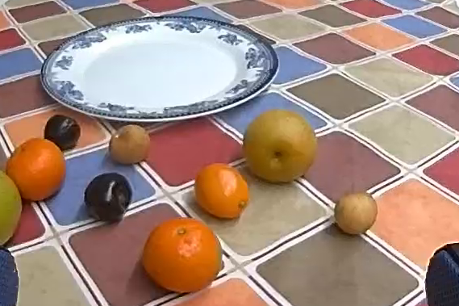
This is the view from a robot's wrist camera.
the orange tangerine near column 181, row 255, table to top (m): 0.033
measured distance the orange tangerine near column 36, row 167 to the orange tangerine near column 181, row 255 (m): 0.114
